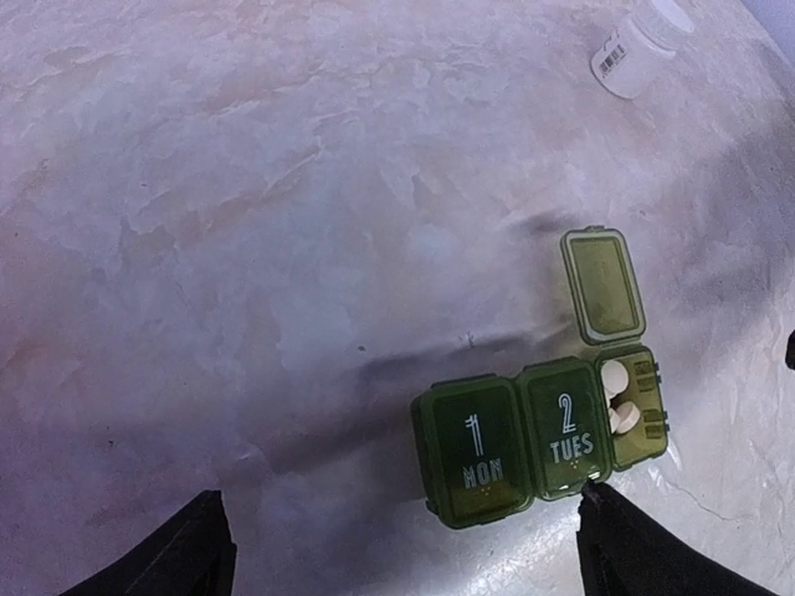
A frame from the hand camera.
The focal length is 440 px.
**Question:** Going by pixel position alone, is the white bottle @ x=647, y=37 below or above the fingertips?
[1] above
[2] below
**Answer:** [1]

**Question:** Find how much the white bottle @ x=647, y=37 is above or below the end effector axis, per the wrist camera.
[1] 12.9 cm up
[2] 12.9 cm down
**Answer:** [1]

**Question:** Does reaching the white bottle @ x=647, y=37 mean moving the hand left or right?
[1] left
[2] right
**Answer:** [2]

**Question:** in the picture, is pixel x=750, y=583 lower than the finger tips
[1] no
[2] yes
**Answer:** [2]

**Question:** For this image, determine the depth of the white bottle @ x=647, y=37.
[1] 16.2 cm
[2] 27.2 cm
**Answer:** [1]

